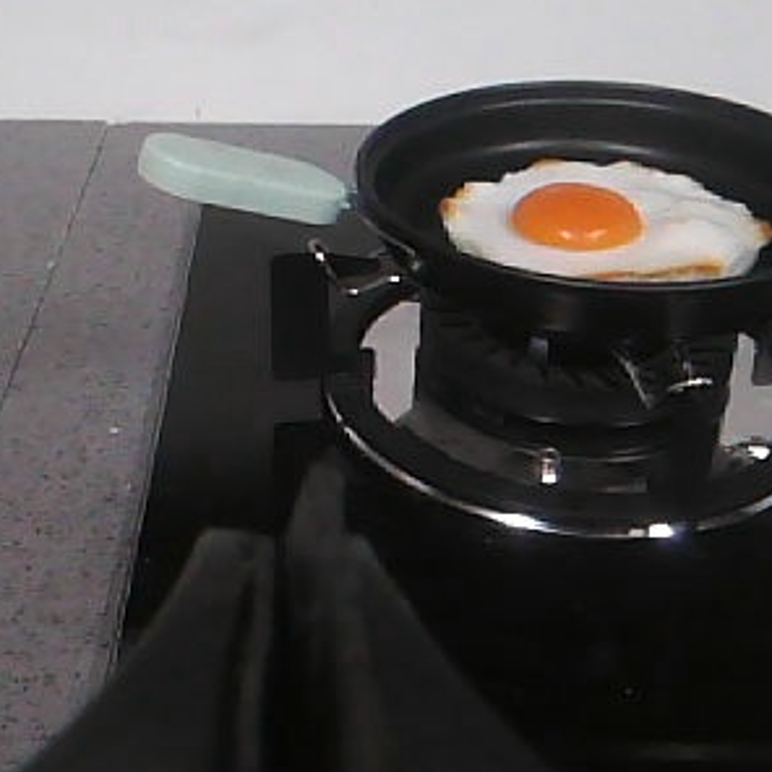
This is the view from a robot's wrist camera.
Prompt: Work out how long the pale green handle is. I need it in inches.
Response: 2.5

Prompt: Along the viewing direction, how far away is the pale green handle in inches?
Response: 14.5

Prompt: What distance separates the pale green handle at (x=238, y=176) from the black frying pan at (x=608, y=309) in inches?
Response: 4.4

